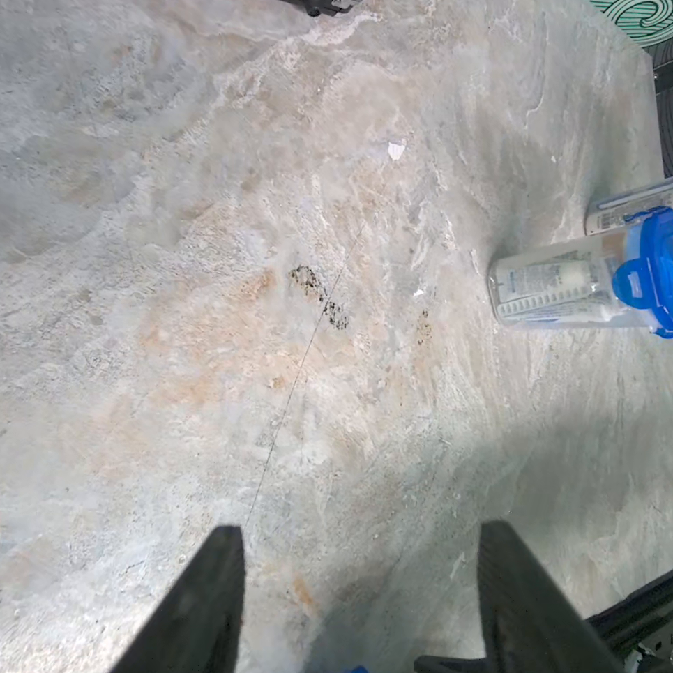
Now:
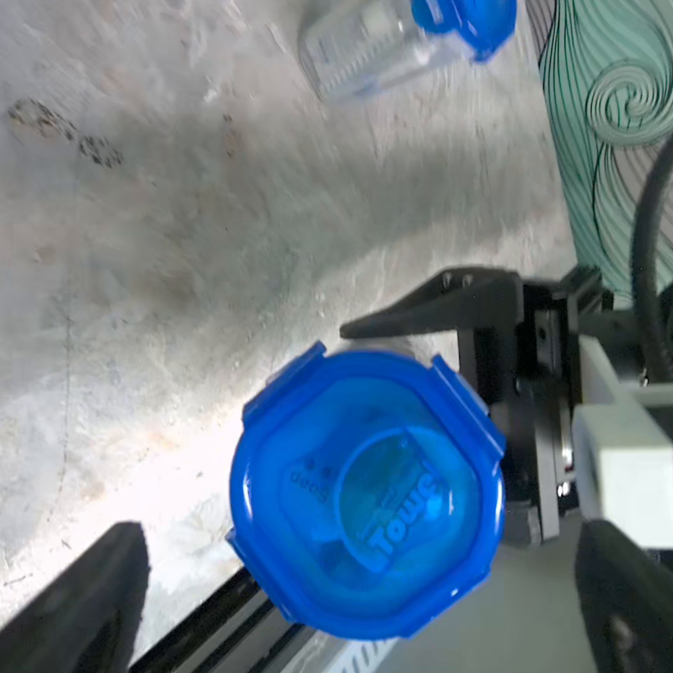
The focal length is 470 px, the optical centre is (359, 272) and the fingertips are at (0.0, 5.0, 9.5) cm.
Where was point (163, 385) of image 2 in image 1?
[317, 532]
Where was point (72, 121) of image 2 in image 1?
[326, 288]
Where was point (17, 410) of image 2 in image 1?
[215, 510]
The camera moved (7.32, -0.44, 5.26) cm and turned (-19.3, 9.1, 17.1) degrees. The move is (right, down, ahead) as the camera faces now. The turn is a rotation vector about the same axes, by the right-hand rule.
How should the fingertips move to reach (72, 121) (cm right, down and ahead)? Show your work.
Same point in image 1: (326, 288)
Lens distortion: small
With the camera's turn undone = (326, 288) rotated by (19.3, -9.1, -17.1) degrees = (229, 147)
Shift in x = 229 - 72 = 157 px
Pixels from centre = 229 - 359 = -130 px
Depth = (focal length · move right - pixels from centre · move ahead) / shift = (470 · 7.32 - (-130) · 5.26) / 157 = (3440.4 - (-683.8)) / 157 = 4124.2 / 157 = 26.3 cm
Right of the camera ≈ -16.1 cm
Down from the camera ≈ -7.9 cm
From the fingertips = (right, down, depth) - fingertips = (-16.1, -7.9, 26.3) - (0.0, 5.0, 9.5) = (-16.1, -12.9, 16.8) cm
Would closing now pinch that exact spot? no
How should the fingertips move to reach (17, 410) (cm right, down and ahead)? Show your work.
Same point in image 1: (215, 510)
Lens distortion: small
With the camera's turn undone = (215, 510) rotated by (19.3, -9.1, -17.1) degrees = (202, 382)
Shift in x = 202 - 17 = 185 px
Pixels from centre = 202 - 359 = -157 px
Depth = (focal length · move right - pixels from centre · move ahead) / shift = (470 · 7.32 - (-157) · 5.26) / 185 = (3440.4 - (-825.82)) / 185 = 4266.22 / 185 = 23.1 cm
Right of the camera ≈ -16.8 cm
Down from the camera ≈ 6.3 cm
From the fingertips = (right, down, depth) - fingertips = (-16.8, 6.3, 23.1) - (0.0, 5.0, 9.5) = (-16.8, 1.3, 13.6) cm
Would closing now pinch that exact spot? no
